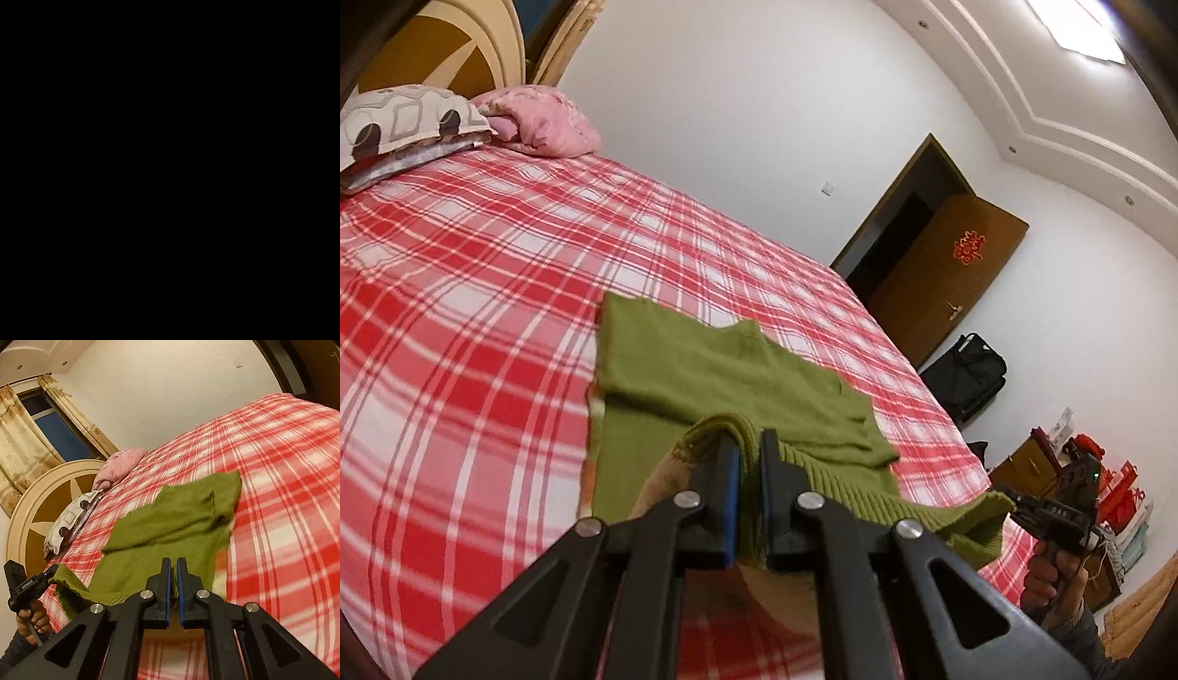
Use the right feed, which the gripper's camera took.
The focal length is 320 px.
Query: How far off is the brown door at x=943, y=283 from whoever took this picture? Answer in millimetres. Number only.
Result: 2394
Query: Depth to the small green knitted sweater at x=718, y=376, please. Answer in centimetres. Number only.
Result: 35
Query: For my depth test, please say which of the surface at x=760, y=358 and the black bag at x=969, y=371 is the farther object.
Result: black bag at x=969, y=371
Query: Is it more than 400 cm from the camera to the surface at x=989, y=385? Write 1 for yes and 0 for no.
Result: 0
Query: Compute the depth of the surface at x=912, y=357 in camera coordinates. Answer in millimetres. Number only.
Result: 2506
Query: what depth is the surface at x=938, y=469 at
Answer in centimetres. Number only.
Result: 54
